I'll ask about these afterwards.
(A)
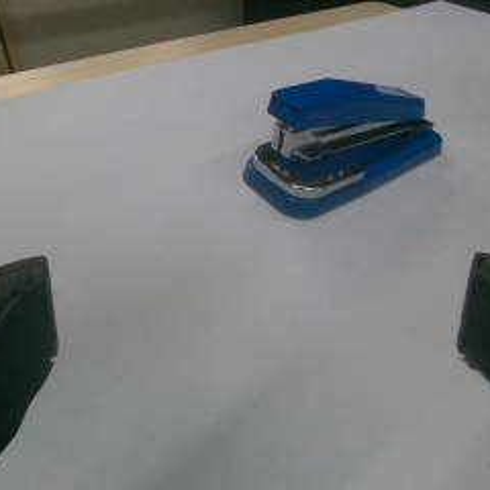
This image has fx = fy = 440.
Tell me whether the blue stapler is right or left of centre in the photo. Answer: Right.
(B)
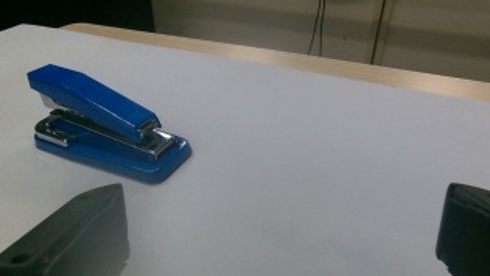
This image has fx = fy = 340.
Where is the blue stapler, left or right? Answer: Left.
